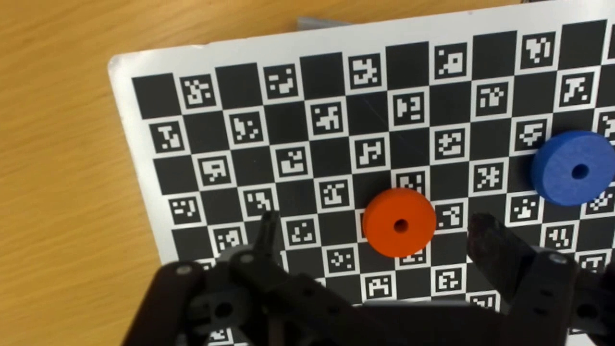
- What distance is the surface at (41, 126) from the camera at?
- Looking through the camera, the surface at (41, 126) is about 19.4 cm away.
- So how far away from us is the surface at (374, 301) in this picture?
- The camera is separated from the surface at (374, 301) by 20.6 cm.
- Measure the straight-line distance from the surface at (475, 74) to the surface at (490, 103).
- The direct distance between the surface at (475, 74) and the surface at (490, 103) works out to 1.6 cm.
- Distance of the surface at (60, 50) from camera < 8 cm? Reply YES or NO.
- NO
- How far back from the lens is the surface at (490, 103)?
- The distance from the camera to the surface at (490, 103) is 17.0 cm.
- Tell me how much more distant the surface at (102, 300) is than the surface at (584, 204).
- The surface at (102, 300) sits deeper in the scene than the surface at (584, 204), by 3.3 cm.
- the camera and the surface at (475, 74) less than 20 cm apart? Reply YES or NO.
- YES
